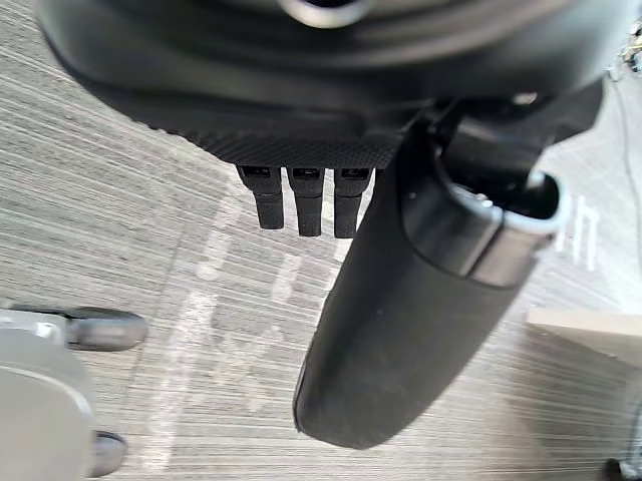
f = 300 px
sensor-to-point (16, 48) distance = 454 mm
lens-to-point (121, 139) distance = 533 mm
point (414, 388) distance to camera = 65 mm
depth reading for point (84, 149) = 504 mm
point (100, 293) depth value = 523 mm
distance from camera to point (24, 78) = 461 mm
